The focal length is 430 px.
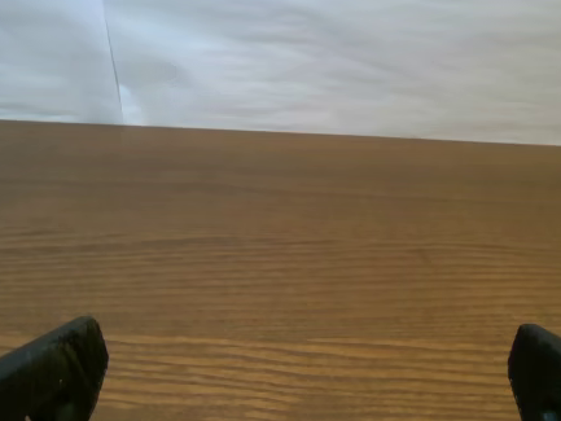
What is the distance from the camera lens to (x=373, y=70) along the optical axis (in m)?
0.57

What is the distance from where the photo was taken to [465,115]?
595 mm

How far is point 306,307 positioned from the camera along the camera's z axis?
0.34 meters

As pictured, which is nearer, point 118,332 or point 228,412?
point 228,412

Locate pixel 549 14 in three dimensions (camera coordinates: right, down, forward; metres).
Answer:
(0.341, -0.248, 0.517)

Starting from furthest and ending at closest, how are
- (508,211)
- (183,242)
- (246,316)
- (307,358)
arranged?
(508,211)
(183,242)
(246,316)
(307,358)

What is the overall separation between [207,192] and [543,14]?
0.47 metres

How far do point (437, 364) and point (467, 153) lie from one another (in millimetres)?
380

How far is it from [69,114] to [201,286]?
16.20 inches

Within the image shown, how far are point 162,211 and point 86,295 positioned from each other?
0.410 feet

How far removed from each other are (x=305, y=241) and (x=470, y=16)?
369 millimetres

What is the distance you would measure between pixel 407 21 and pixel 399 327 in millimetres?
397

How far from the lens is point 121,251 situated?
38.8 centimetres

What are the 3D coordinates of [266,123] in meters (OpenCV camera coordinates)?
(-0.020, -0.125, 0.616)

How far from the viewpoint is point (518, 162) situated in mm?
565

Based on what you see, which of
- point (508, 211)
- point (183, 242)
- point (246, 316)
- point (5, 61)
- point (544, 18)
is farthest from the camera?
point (5, 61)

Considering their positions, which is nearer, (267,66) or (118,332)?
(118,332)

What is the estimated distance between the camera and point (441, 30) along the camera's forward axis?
1.751ft

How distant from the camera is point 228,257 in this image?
15.17 inches

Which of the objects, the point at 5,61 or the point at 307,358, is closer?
the point at 307,358

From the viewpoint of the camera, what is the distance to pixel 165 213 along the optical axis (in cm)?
44.1

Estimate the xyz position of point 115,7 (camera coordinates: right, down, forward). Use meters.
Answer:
(-0.204, -0.254, 0.542)

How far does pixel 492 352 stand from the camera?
300mm
